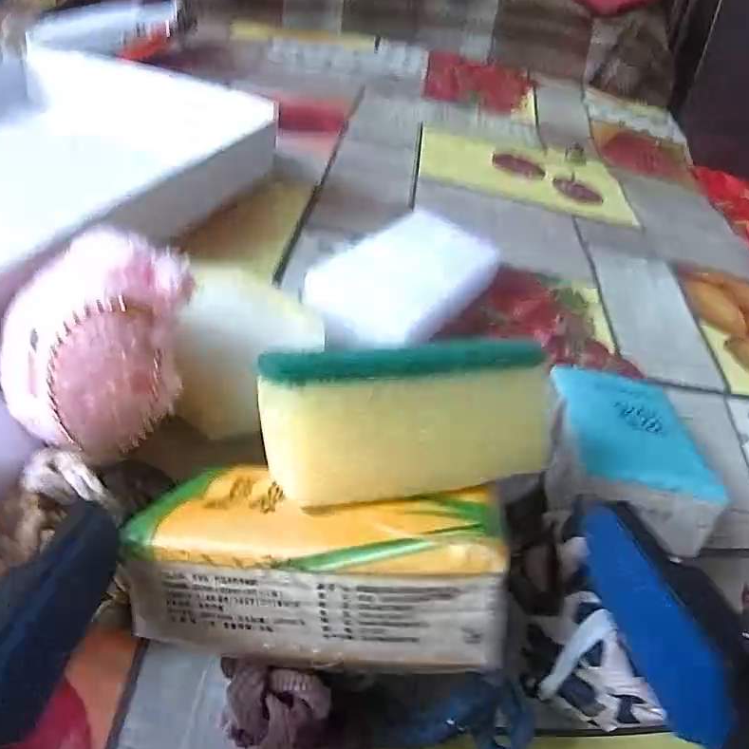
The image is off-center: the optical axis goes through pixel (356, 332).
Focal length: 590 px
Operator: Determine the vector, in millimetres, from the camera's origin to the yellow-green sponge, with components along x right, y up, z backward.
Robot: (1, -16, -107)
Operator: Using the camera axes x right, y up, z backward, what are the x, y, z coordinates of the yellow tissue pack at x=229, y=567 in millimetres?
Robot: (-22, -40, -97)
